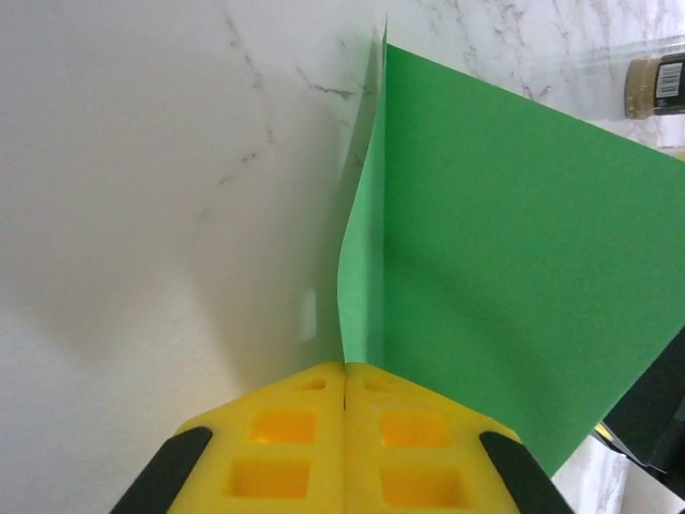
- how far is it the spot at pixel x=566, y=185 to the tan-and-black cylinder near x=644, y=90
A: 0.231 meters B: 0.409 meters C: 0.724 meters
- A
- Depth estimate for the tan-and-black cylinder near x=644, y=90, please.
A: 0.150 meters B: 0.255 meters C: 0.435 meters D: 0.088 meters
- B
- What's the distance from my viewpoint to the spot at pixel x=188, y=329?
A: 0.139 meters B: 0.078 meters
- B
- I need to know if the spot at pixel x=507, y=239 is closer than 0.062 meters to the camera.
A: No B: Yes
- A
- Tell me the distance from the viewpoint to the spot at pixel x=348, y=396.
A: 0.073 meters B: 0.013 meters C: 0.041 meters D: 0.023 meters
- A
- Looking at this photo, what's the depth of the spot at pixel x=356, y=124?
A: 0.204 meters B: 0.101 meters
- B
